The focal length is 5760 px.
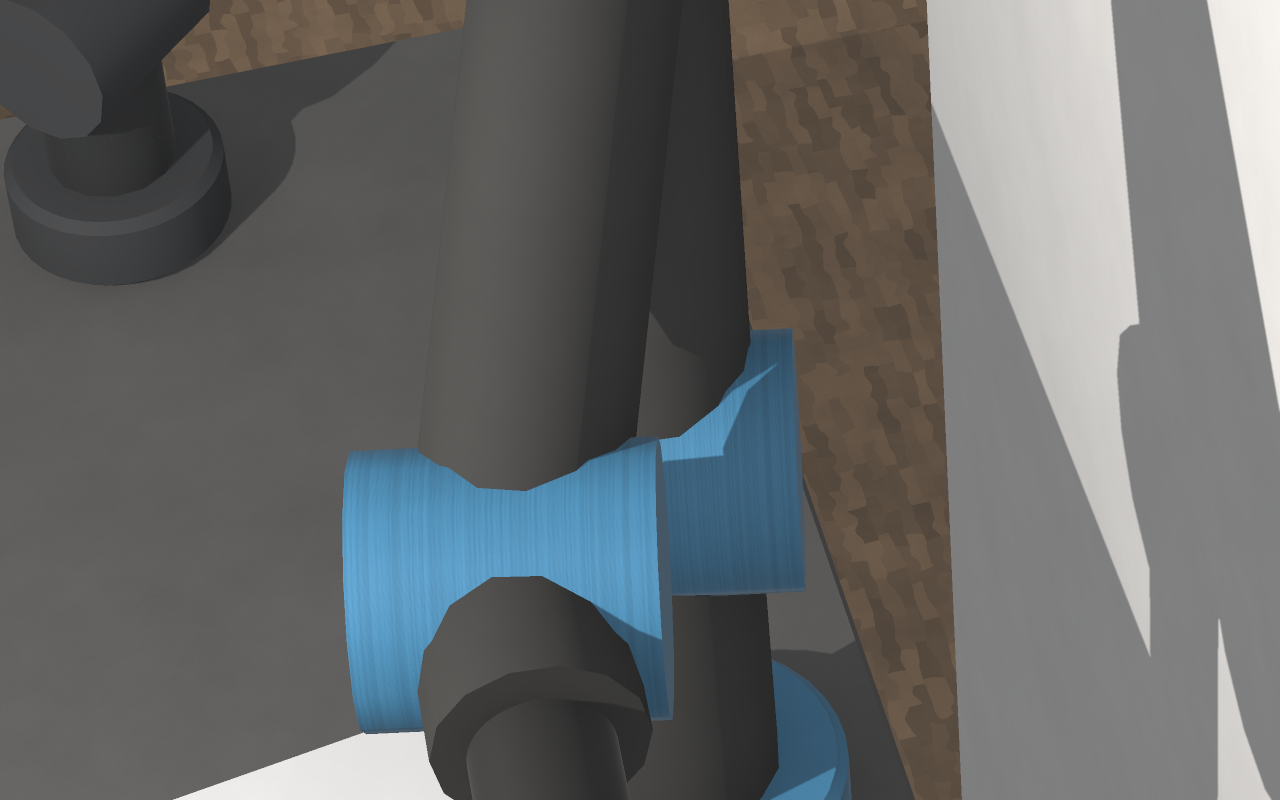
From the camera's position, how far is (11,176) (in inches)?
91.12

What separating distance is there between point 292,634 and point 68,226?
22.1cm

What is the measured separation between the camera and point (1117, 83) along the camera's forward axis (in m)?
2.11

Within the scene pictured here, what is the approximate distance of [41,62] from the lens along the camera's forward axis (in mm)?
2239

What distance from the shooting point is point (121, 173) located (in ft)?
7.52

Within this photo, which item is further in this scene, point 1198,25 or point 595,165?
point 1198,25

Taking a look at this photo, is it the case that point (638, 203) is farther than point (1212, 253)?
No

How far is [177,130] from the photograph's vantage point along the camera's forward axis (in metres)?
2.33

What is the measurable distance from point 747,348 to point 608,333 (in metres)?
0.14

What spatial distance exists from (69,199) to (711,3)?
1.665 ft

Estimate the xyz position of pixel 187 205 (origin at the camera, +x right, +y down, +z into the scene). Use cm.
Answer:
(-18.0, -7.8, 229.8)

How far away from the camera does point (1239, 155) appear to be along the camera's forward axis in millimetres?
1935

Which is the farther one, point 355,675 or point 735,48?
point 735,48

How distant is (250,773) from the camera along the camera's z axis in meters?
2.12

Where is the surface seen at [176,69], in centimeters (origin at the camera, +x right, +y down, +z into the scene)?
(-27.7, -19.8, 345.0)

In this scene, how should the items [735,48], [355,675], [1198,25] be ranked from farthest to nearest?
[735,48] > [1198,25] > [355,675]

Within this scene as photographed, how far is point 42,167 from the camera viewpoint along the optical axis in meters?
2.31

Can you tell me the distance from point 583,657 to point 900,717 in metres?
1.30

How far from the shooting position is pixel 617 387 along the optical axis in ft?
5.91

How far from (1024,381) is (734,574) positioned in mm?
512

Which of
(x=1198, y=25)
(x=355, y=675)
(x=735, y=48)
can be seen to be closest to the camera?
(x=355, y=675)

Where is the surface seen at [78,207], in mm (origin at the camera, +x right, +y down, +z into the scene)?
(-224, -77, 2297)

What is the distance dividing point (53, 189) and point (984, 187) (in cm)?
39.9
